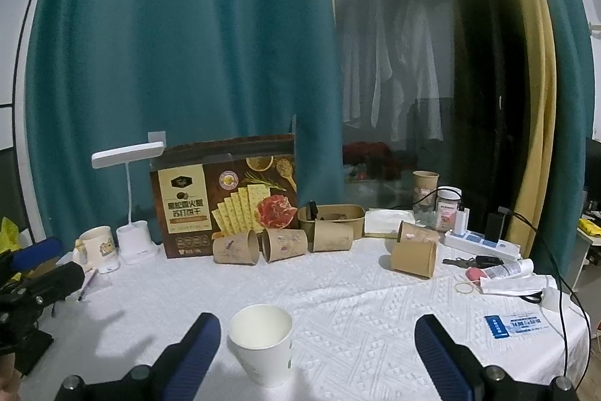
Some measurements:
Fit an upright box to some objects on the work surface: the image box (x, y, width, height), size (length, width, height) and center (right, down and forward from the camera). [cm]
- white paper cup: [229, 304, 63, 84], [7.0, 6.8, 8.2], [-4.5, 17.4, 28.1] cm

